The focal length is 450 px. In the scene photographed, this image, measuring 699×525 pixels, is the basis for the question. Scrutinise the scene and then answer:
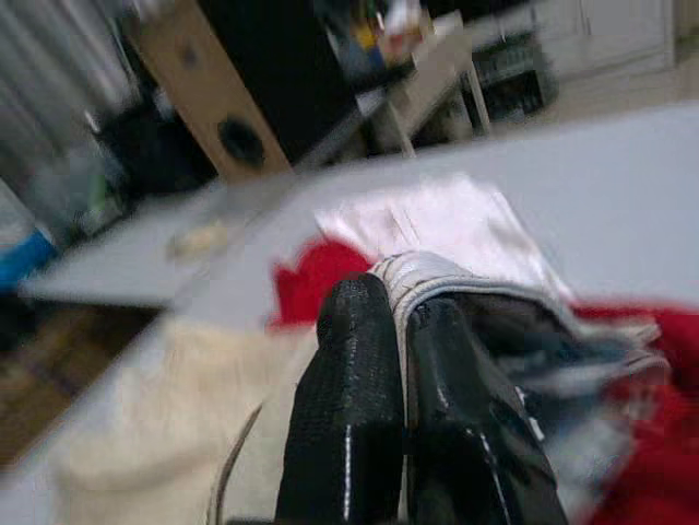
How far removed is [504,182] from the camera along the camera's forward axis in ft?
1.53

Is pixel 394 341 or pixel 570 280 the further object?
pixel 570 280

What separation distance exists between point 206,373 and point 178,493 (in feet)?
0.39

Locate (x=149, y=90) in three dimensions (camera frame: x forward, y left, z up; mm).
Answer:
(902, 415, 356)

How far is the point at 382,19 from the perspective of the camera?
1087 millimetres

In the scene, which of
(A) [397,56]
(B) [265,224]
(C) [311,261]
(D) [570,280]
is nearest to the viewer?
(D) [570,280]

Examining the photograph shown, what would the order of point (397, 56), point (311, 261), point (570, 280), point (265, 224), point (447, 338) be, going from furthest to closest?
point (397, 56) → point (265, 224) → point (311, 261) → point (570, 280) → point (447, 338)

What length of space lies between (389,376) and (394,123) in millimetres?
1011

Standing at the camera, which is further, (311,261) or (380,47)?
(380,47)

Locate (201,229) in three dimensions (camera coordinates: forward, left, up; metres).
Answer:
(0.730, 0.248, 0.058)

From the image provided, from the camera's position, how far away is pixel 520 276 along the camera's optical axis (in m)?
0.31

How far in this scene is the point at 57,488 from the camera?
320 millimetres

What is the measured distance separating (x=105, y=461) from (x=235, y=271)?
0.29 metres

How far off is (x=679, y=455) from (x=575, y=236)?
233mm

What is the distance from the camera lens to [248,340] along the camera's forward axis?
405 millimetres

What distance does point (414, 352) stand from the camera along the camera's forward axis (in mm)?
69

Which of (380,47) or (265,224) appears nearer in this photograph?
(265,224)

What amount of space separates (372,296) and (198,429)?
30.2cm

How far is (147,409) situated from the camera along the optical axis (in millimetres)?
375

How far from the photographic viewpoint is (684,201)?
333 millimetres

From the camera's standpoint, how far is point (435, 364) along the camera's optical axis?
0.07m

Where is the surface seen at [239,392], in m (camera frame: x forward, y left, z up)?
(0.349, 0.089, -0.100)

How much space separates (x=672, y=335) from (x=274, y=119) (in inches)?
27.66
